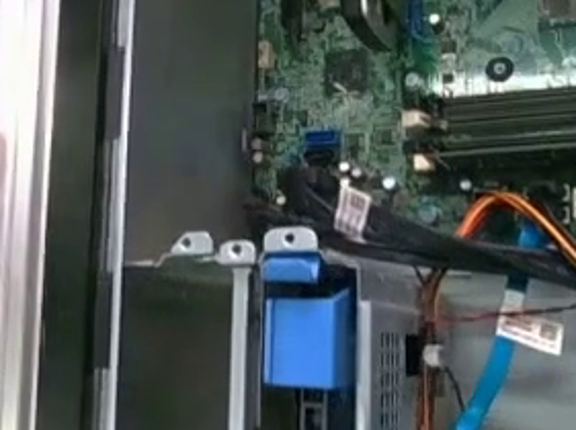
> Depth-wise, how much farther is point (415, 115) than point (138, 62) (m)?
roughly 0.091 metres
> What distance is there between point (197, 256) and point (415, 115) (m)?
roughly 0.148 metres
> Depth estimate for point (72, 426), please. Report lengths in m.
roughly 0.254 metres
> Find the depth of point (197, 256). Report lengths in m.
roughly 0.269 metres
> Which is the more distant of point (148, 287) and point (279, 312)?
point (148, 287)
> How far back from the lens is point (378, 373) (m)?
roughly 0.267 metres
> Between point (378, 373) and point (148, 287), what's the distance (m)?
roughly 0.107 metres
